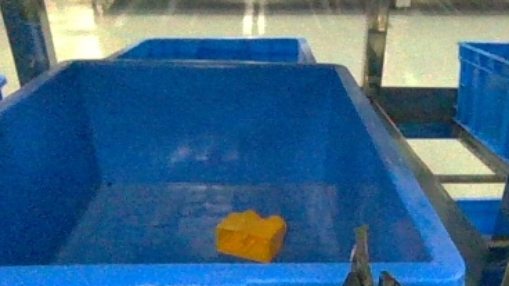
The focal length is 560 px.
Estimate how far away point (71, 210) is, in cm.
64.2
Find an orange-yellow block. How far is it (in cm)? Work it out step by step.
Location: (249, 234)
Opposite edges: (215, 228), (283, 242)
Apparent size = sqrt((283 - 215)^2 + (242 - 228)^2) = 69 px
Actual size ≈ 7.4 cm
Depth = focal length * actual size / apparent size = 560 * 7.4 / 69 = 60.1 cm
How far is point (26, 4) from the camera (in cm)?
101.4
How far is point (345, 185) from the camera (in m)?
0.603
